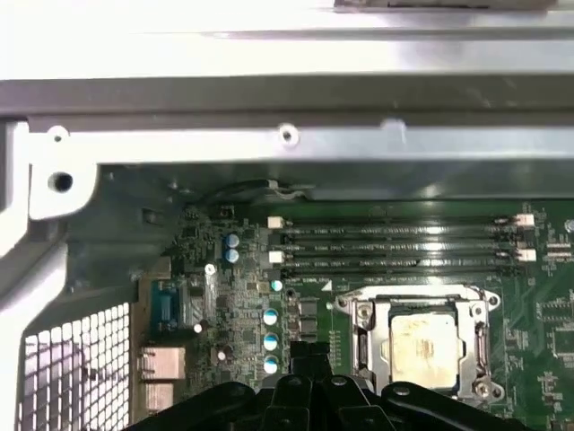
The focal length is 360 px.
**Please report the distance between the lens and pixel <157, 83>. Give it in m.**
about 0.076 m

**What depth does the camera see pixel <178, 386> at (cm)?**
about 20.1 cm

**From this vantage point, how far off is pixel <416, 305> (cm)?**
about 21.6 cm

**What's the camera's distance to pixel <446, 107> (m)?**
about 0.075 m

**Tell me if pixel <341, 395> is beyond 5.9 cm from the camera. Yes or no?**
yes

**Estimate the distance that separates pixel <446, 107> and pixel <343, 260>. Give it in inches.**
about 6.1 in

